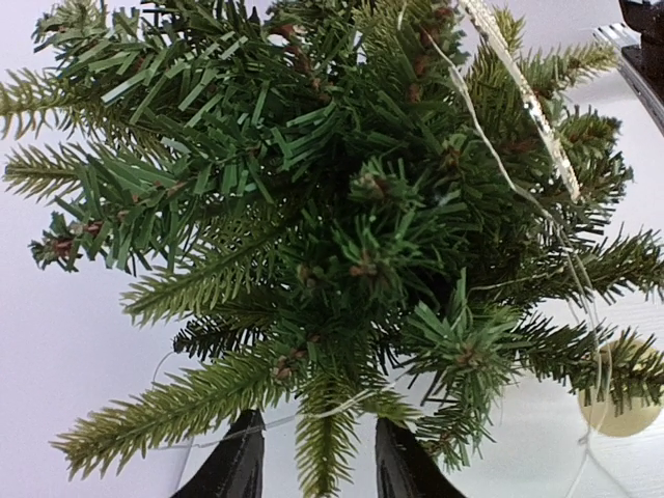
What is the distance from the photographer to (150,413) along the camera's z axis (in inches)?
3.48

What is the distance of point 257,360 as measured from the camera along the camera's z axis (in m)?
0.11

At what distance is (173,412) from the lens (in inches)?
3.57

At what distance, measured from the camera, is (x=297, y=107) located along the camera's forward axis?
0.302 ft

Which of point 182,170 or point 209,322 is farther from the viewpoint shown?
point 209,322

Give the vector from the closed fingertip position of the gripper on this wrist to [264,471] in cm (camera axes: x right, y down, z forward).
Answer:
(-7.4, 23.6, 28.7)

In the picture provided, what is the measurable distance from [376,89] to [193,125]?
4.8 centimetres

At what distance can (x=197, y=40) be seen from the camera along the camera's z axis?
8.3 cm

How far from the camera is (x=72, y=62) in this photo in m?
0.07

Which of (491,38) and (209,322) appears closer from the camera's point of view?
(491,38)

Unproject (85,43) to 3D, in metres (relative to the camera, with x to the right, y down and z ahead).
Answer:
(-0.061, -0.051, 0.066)

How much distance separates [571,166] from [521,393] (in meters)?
0.29

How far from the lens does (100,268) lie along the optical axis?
0.43 metres

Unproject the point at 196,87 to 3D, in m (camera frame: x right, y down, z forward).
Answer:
(-0.033, -0.041, 0.084)

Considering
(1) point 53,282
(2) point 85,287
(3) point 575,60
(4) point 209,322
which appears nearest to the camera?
(3) point 575,60

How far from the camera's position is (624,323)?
0.26 m

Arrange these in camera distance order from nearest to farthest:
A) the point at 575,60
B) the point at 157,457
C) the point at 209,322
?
1. the point at 575,60
2. the point at 209,322
3. the point at 157,457

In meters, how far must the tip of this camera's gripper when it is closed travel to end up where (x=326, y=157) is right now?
0.08

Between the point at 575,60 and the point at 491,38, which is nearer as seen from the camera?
the point at 491,38

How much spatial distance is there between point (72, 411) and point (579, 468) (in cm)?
57.6

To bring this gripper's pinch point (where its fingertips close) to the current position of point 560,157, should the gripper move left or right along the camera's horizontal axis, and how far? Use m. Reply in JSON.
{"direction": "right", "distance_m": 0.061}

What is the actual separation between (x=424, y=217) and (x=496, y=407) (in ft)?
1.01

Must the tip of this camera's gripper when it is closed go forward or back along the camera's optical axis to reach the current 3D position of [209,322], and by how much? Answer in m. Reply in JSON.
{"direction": "forward", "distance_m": 0.054}

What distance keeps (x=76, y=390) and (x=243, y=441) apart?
1.456ft

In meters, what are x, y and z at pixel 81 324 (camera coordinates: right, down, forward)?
(-0.324, 0.109, 0.391)

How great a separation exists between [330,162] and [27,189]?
0.10 meters

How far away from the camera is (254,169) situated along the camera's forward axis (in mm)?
87
